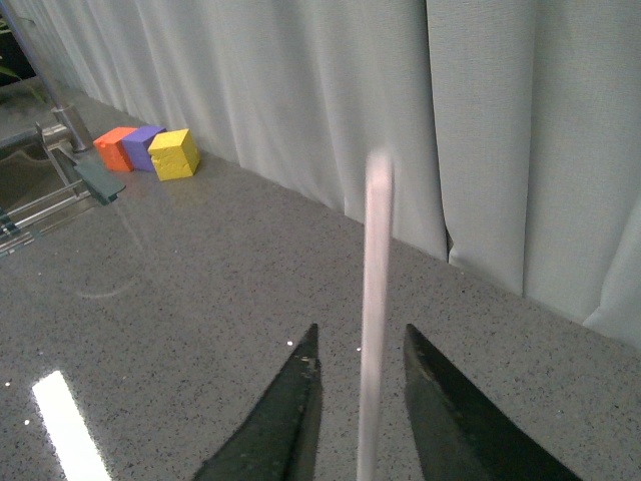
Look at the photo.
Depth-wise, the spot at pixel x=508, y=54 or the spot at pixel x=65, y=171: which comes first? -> The spot at pixel x=508, y=54
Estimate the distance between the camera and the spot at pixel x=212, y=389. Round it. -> 0.35 metres
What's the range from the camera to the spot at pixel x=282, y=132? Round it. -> 0.52 metres
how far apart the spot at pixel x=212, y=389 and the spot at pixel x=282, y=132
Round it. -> 0.33 metres
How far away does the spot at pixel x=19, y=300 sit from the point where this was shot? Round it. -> 0.51 metres
